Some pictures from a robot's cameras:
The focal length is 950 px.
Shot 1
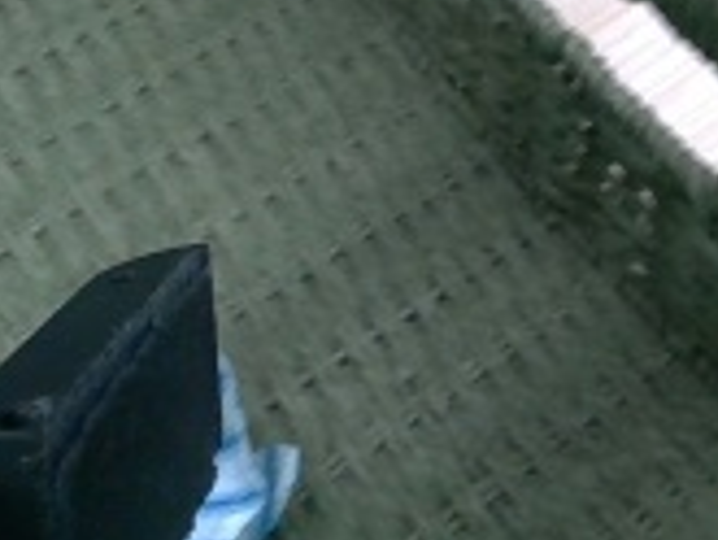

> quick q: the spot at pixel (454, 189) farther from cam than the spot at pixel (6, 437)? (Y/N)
Y
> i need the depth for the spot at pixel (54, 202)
26.0 centimetres from the camera.
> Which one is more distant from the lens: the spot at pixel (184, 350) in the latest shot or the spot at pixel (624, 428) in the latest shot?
The more distant is the spot at pixel (624, 428) in the latest shot.
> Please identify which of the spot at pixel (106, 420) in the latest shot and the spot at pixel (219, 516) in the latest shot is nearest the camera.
That's the spot at pixel (106, 420) in the latest shot.
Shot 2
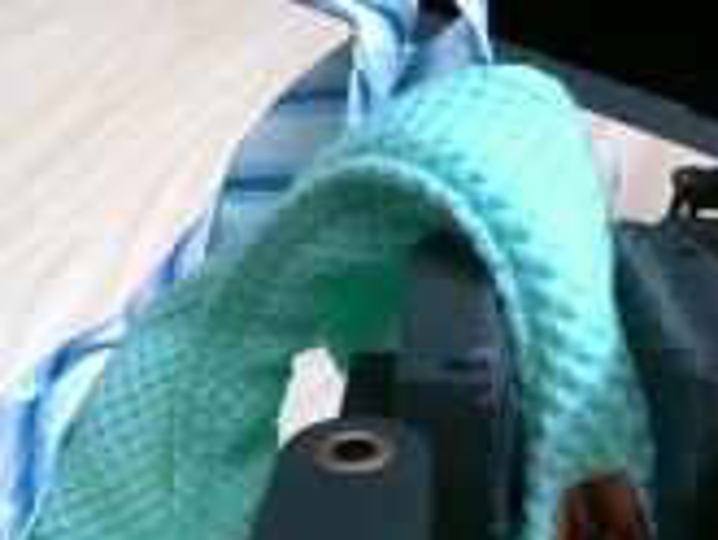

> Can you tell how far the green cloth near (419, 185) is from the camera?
Around 9.4 centimetres.
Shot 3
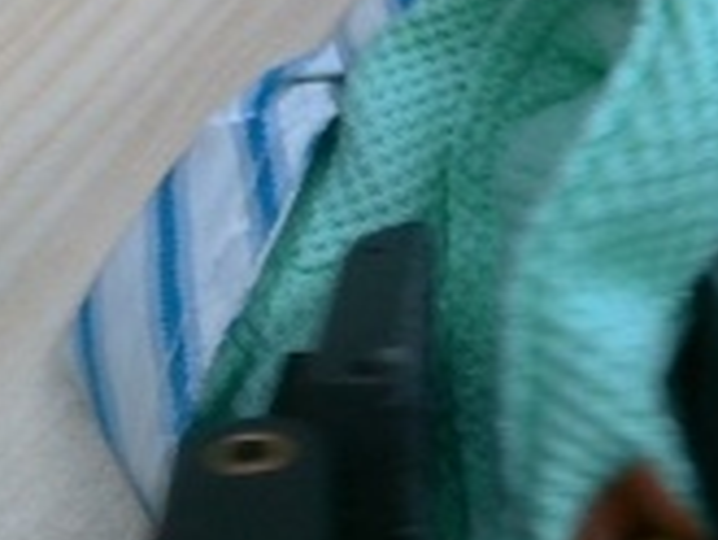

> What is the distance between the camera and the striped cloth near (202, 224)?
Looks like 10.0 centimetres.
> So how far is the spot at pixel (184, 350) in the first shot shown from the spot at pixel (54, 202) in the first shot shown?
About 18.4 centimetres, straight-line.
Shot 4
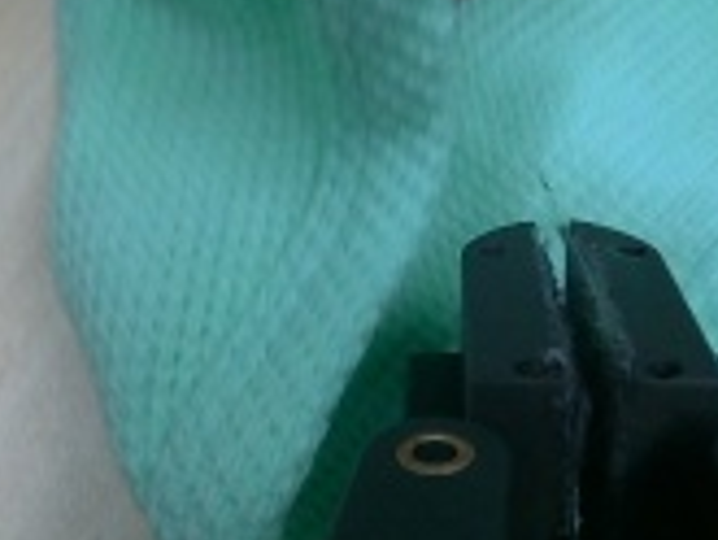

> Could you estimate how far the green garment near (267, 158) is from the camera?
It's roughly 9.6 centimetres from the lens.
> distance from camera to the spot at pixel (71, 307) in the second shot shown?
Its depth is about 35.8 centimetres.
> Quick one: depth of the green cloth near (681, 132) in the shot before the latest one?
Close to 8.0 centimetres.
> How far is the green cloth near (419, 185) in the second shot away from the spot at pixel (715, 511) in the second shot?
I get 4.1 centimetres.
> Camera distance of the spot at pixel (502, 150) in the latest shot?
10.7 centimetres, roughly.
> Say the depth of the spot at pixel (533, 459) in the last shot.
Its depth is about 7.5 centimetres.
